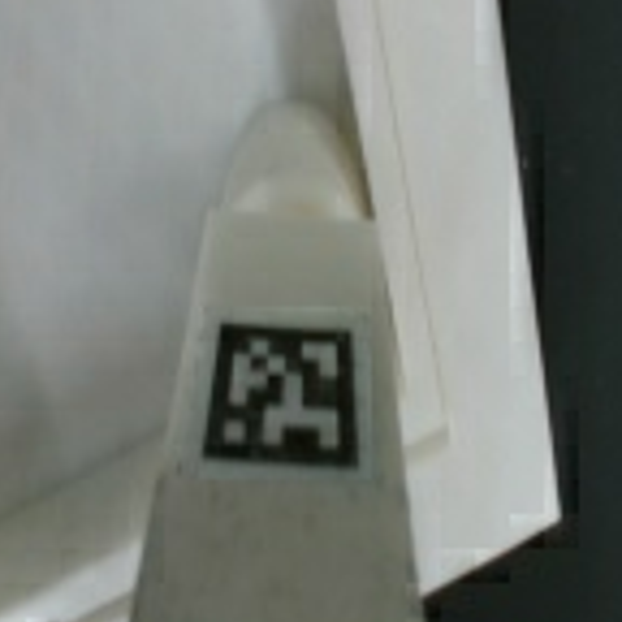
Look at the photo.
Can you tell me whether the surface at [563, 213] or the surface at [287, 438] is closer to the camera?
The surface at [287, 438]
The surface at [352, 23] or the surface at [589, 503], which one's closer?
The surface at [352, 23]
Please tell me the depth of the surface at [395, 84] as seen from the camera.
129 millimetres
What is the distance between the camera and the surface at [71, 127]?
158 millimetres
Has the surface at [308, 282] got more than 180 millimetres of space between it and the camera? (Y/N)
N
